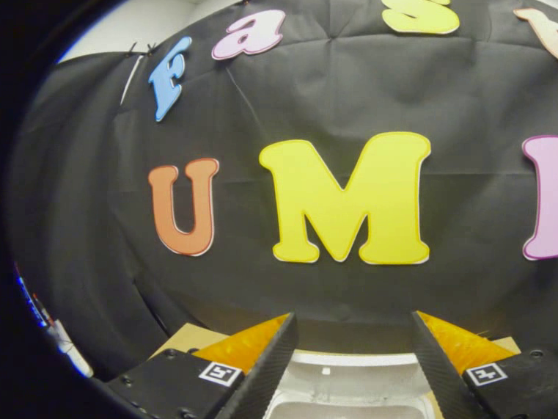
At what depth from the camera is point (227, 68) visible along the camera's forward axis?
0.52 m

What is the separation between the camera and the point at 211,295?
636 millimetres

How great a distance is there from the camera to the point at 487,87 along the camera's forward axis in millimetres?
260

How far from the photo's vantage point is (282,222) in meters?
0.50

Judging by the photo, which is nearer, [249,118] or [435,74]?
[435,74]

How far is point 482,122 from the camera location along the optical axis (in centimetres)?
28.5

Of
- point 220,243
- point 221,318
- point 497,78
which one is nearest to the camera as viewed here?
point 497,78

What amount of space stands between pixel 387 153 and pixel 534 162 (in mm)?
307

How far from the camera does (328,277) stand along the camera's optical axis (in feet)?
1.56

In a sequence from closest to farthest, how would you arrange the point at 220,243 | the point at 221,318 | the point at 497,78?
the point at 497,78
the point at 220,243
the point at 221,318

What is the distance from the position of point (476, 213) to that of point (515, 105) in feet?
0.94

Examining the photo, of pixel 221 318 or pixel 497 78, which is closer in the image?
pixel 497 78

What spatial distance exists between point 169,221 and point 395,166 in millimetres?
629

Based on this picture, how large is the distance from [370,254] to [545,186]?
40.1 cm

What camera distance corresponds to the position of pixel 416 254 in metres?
0.39

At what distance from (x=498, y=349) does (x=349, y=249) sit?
0.40 m

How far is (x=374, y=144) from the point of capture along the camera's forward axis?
395 millimetres

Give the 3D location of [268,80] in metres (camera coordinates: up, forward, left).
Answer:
(0.343, 0.480, 0.052)

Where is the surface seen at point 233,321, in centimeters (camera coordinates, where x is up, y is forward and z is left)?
(-37.3, 62.9, 16.5)

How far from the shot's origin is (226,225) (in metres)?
0.57

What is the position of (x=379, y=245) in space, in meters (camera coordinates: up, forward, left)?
(-0.080, 0.416, -0.192)

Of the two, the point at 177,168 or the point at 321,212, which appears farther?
the point at 177,168

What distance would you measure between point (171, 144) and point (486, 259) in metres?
0.85
